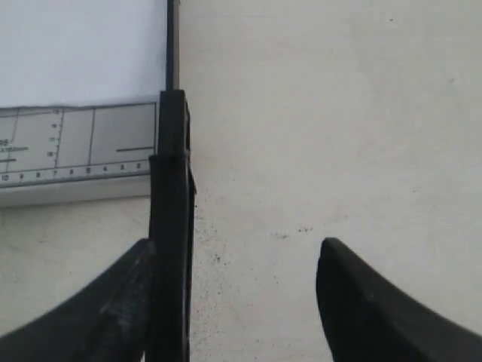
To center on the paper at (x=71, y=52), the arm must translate left.
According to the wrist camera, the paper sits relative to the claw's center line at 5.5 cm up.
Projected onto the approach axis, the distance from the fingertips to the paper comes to 17.6 cm.
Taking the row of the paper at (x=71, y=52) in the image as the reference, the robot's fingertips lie below it.
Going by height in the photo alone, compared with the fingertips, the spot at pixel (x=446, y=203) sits higher.
